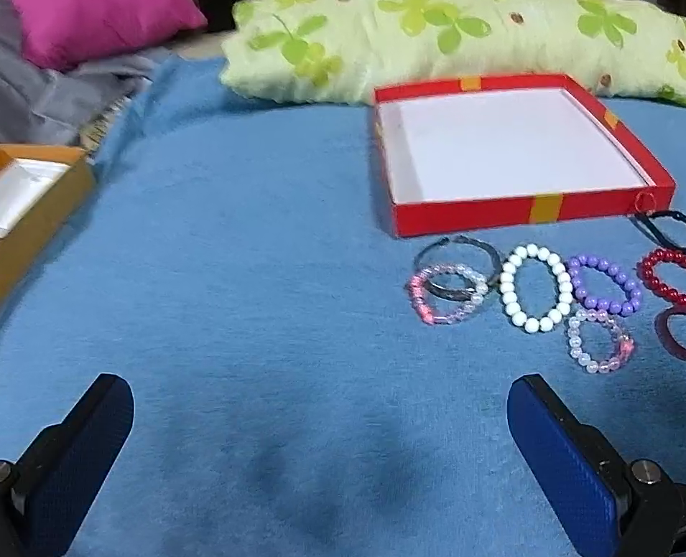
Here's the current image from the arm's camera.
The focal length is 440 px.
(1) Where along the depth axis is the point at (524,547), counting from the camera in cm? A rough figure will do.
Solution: 17cm
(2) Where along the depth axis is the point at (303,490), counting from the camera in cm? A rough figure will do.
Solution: 21cm
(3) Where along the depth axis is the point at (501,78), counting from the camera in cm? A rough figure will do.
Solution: 47cm
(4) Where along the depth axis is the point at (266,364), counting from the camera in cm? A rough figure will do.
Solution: 27cm
